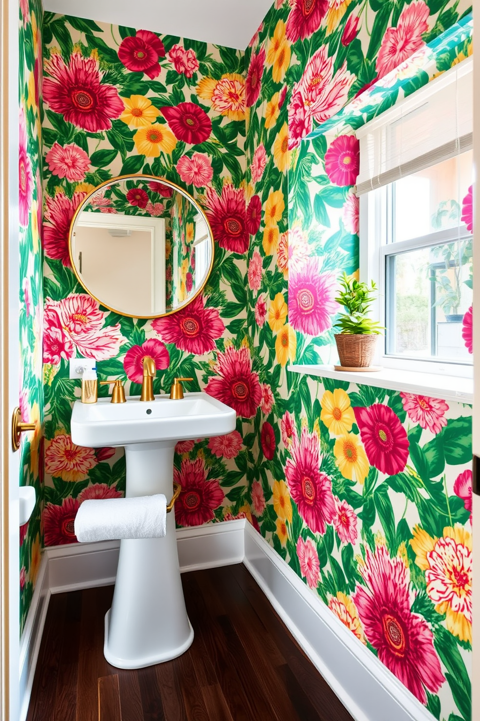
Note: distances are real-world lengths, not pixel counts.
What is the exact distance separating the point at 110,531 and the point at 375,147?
1.60 m

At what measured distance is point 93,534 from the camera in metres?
1.44

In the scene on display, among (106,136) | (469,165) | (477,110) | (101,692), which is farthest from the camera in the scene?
(106,136)

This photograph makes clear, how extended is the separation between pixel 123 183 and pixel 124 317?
0.60m

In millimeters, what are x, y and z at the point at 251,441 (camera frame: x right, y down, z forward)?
(59, 404, 2188)

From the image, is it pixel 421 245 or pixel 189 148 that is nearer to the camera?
pixel 421 245

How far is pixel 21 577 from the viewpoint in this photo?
1.37 meters

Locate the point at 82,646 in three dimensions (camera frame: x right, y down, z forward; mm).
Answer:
(-580, 1053, 1622)

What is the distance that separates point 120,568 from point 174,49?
89.8 inches

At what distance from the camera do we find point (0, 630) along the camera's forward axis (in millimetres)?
686

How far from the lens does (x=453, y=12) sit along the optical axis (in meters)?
0.94

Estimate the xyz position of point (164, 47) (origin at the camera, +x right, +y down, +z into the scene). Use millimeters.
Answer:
(-354, -1462, 2053)

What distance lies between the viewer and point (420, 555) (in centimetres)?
107

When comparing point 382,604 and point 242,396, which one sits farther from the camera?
point 242,396

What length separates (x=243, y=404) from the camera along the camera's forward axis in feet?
7.29

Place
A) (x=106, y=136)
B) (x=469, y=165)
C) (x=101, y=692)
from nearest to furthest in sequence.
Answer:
(x=469, y=165) → (x=101, y=692) → (x=106, y=136)

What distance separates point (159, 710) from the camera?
134 centimetres

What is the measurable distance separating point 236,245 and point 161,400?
2.79 feet

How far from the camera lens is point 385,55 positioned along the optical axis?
45.4 inches

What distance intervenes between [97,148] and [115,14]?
22.2 inches

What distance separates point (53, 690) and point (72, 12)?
8.55ft

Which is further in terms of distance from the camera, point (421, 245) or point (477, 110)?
point (421, 245)

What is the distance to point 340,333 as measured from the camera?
143cm
